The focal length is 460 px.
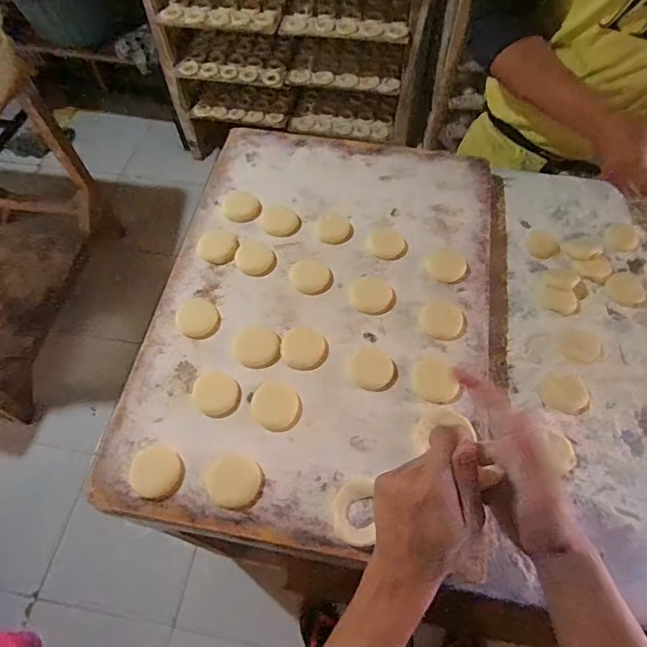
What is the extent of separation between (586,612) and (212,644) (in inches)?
48.86

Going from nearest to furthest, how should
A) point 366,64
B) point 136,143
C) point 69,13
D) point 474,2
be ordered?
point 474,2
point 366,64
point 69,13
point 136,143

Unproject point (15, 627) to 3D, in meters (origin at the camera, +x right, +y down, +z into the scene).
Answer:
(-0.841, 0.829, 1.243)

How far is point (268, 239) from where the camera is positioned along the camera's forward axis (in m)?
0.653

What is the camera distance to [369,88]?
166.7cm

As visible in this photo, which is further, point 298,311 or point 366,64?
point 366,64

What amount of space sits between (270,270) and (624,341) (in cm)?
49.1

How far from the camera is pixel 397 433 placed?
521 millimetres

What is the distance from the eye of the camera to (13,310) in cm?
164.6

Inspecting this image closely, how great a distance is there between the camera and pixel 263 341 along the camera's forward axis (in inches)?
22.70

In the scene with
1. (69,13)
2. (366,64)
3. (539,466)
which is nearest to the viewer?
(539,466)

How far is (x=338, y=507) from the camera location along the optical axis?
478 millimetres

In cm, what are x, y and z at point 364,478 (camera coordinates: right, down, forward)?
(4.5, 16.7, 49.1)

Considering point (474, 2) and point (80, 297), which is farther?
point (80, 297)

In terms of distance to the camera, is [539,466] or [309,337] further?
[309,337]

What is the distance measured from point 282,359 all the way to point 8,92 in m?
1.154

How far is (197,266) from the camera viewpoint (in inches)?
24.99

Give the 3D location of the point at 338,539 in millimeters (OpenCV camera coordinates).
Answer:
(15, 221, 465)

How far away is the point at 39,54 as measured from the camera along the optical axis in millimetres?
1984

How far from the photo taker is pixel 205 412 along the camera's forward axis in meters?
0.534

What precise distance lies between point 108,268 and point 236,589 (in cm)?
127.0

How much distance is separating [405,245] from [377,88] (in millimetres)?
1252

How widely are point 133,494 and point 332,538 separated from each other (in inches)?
8.59
